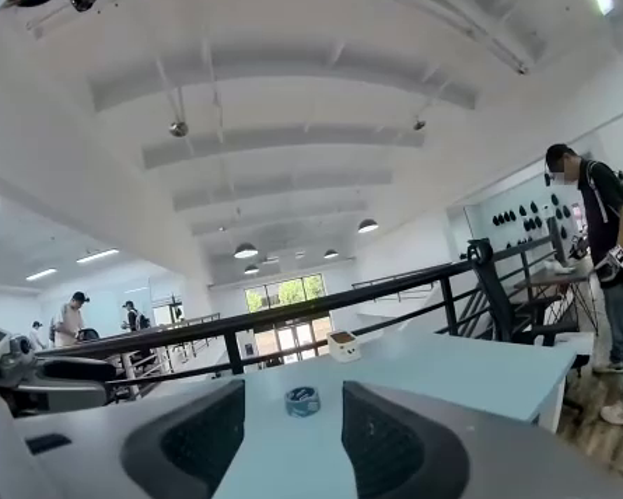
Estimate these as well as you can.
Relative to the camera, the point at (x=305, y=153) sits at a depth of 4.277 m.
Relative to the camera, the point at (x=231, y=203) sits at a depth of 4.889 m.
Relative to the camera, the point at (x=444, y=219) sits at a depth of 4.713 m.
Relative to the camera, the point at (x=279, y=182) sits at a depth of 4.994 m.
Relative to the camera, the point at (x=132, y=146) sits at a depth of 2.547 m.
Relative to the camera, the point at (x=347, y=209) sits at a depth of 6.593 m.
